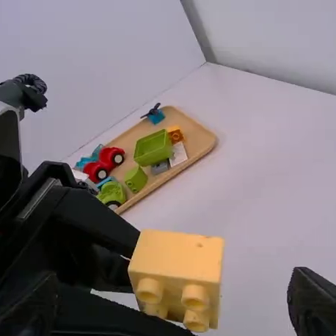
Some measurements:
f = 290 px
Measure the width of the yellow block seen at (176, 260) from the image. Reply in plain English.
Approximately 0.032m.
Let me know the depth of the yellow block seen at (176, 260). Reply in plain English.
Its depth is about 0.103m.
